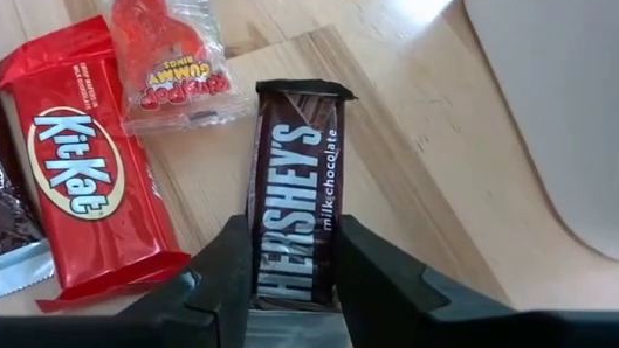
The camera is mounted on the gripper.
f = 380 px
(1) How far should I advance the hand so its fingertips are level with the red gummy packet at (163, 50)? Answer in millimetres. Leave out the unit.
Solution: 27
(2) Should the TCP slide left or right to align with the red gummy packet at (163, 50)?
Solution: left
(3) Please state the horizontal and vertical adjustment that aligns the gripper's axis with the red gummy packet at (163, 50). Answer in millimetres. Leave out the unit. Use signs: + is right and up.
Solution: (-41, 50)
